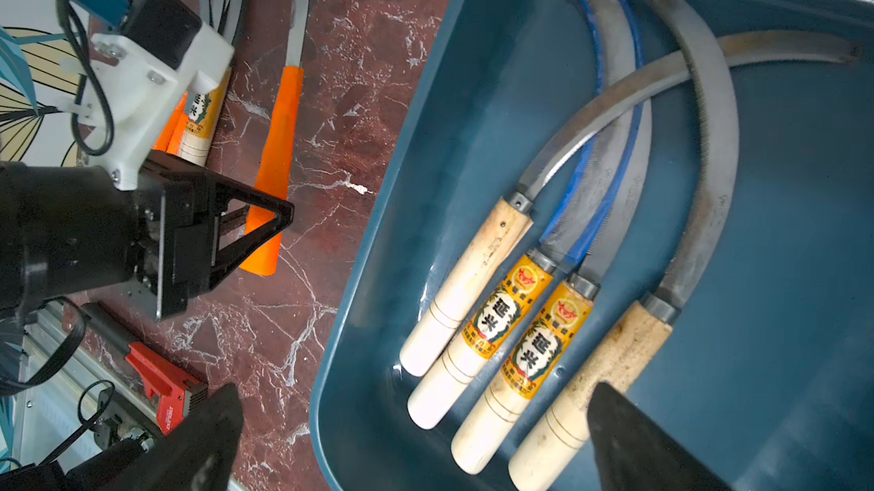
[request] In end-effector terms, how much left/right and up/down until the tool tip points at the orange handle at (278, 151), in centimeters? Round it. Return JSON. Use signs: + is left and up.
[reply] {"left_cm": 10, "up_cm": 1}
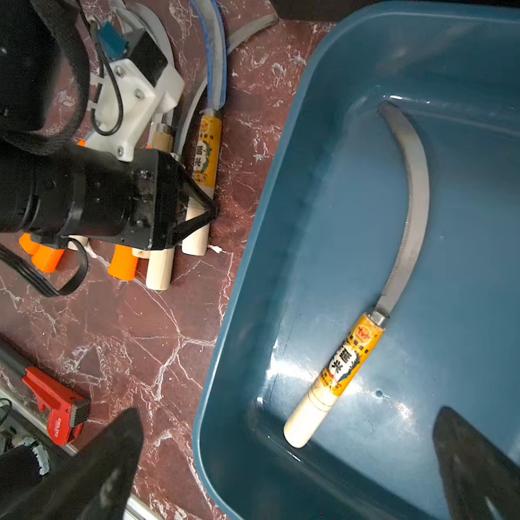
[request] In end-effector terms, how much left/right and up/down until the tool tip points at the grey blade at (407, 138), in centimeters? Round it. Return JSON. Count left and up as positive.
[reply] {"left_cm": -9, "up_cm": 6}
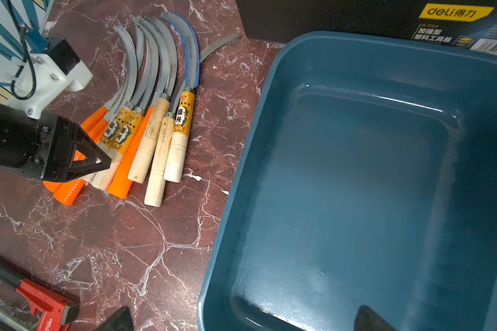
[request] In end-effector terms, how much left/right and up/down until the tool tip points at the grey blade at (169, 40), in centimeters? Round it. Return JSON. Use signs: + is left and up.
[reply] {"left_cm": 13, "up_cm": 13}
